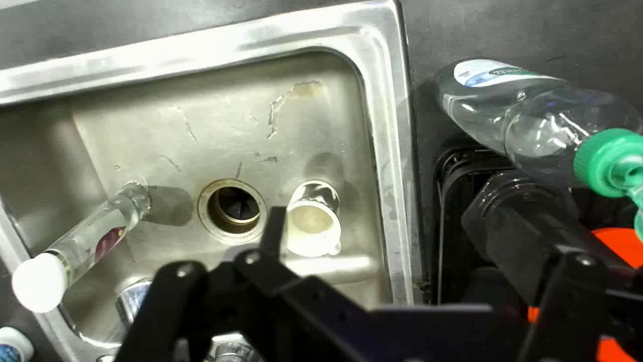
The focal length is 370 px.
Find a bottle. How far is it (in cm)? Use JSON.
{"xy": [45, 274], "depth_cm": 39.1}
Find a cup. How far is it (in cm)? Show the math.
Pixel: (313, 229)
Opposite edges: (313, 180), (313, 257)
Size in pixels = 257 - 180 = 77 px
True size ≈ 10.8 cm
Distance = focal length * true size / size in pixels = 370 * 10.8 / 77 = 51.9 cm
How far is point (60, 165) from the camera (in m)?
0.542
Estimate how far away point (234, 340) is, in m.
0.525
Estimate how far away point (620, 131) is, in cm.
16.9
